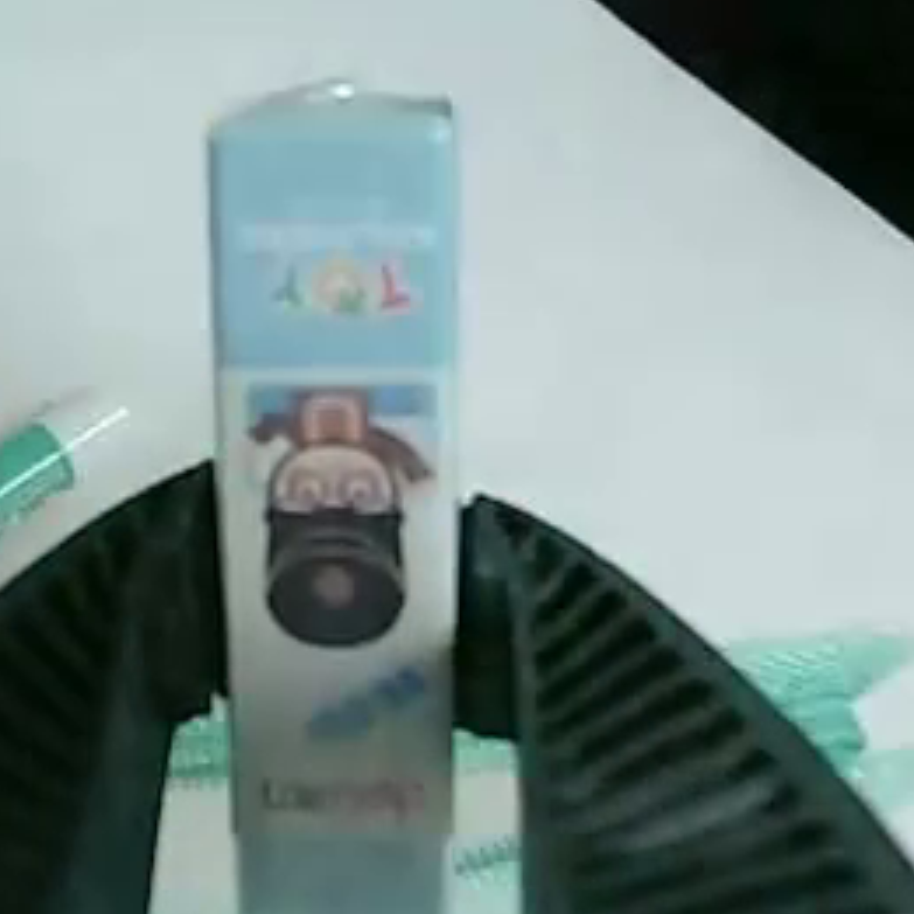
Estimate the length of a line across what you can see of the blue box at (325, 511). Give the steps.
Physical span: about 1.9 cm
Edges: (218, 511), (453, 511)
Span in pixels = 453 - 218 = 235 px
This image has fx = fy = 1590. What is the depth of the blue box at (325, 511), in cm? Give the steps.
Depth = focal length * physical span / span in pixels = 1590 * 1.9 / 235 = 12.9 cm
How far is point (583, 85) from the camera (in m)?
0.563
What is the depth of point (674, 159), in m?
0.548
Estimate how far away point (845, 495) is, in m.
0.470
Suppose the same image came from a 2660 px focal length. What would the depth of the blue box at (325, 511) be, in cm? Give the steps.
Depth = focal length * physical span / span in pixels = 2660 * 1.9 / 235 = 21.5 cm
